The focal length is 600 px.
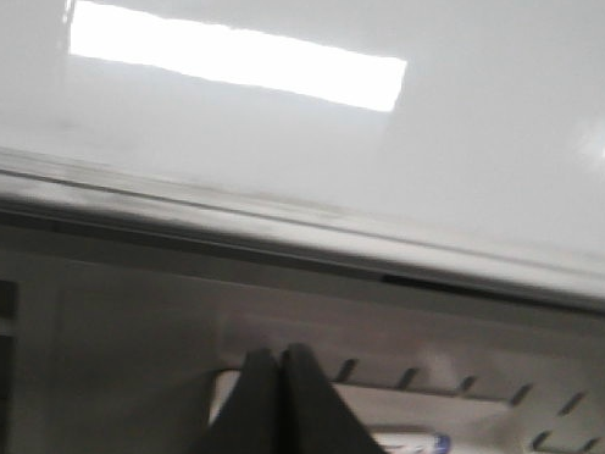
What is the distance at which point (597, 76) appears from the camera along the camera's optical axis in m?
0.33

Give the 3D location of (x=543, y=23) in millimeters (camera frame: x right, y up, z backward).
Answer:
(129, 108, -326)

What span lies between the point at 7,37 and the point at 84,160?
6.1 centimetres

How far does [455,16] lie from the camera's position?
0.31 meters

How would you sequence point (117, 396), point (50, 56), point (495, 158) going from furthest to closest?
point (117, 396)
point (495, 158)
point (50, 56)

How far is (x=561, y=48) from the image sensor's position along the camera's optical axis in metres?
0.33

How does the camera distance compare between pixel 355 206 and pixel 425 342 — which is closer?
pixel 355 206

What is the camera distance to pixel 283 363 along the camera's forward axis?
0.11 m

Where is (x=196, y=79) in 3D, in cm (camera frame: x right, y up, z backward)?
(-4.8, 6.6, -26.9)

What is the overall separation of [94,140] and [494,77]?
20.2 cm

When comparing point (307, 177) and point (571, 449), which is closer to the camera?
point (307, 177)

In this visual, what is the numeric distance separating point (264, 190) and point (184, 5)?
0.304 feet

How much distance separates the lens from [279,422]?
0.09 metres

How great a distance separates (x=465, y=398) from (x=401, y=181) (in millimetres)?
162

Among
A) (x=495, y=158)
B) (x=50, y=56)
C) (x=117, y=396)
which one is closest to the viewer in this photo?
(x=50, y=56)

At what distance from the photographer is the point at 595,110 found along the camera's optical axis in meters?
0.33

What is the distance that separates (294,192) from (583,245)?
160mm

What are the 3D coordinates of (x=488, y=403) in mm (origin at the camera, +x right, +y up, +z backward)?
(116, -110, -379)

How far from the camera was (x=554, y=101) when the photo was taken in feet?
1.06

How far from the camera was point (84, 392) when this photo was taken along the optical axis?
366mm

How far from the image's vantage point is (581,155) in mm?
325

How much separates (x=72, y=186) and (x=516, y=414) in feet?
1.00
